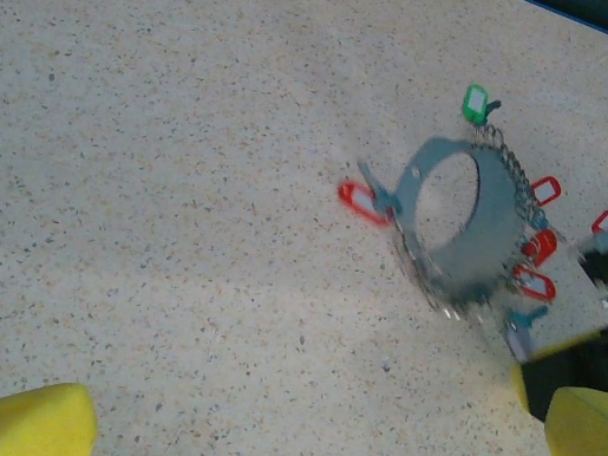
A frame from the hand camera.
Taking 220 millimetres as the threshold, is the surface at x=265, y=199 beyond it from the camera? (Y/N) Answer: Y
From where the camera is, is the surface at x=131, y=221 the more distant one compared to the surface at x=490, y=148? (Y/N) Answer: N
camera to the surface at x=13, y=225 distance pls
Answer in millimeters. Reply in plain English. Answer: The depth is 261 millimetres.
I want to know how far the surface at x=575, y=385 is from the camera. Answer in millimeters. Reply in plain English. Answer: That's 277 millimetres.
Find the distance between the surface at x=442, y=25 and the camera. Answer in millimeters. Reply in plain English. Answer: About 464 millimetres.
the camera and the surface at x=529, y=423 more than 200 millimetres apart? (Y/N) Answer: Y
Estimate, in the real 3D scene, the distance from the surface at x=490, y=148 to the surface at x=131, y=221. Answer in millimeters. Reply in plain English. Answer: I get 320 millimetres.
